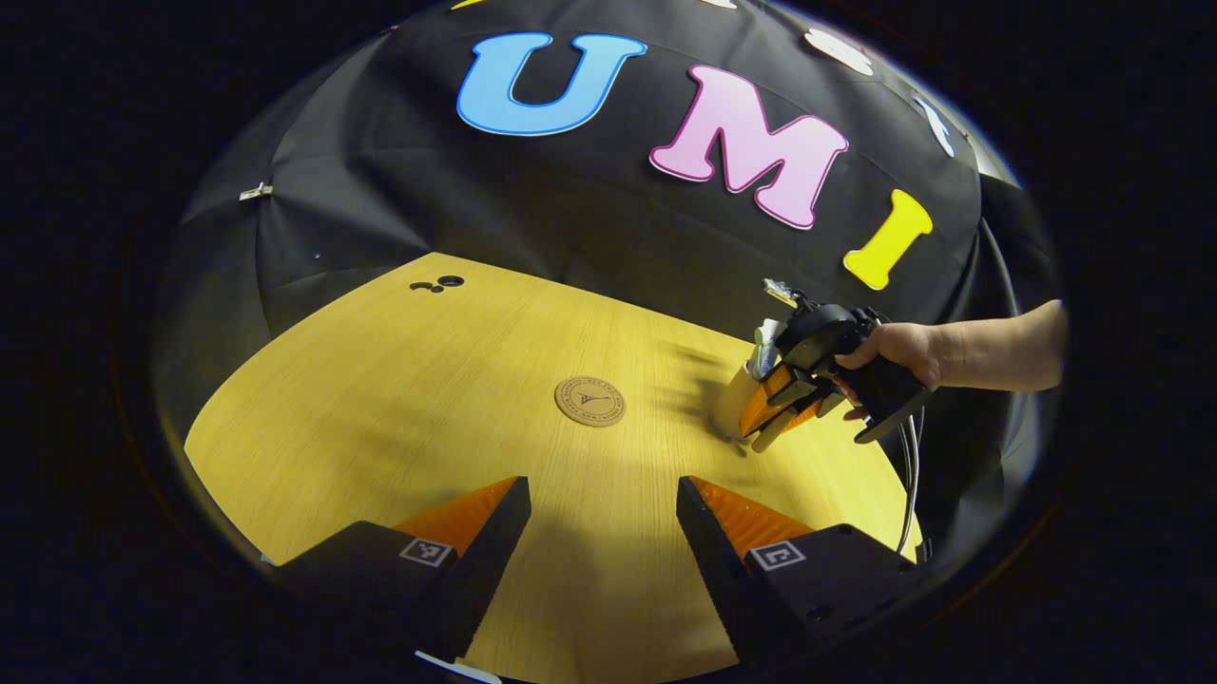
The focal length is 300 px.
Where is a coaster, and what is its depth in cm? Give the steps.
Pixel: (589, 401)
Opposite edges: (555, 401), (625, 401)
Size in pixels = 625 − 555 = 70 px
Real size ≈ 8.8 cm
Distance from the camera = focal length × real size ÷ size in pixels = 300 × 8.8 ÷ 70 = 37.7 cm
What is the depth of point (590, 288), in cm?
65.0
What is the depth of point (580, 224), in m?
0.54
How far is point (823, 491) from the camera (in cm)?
29.9
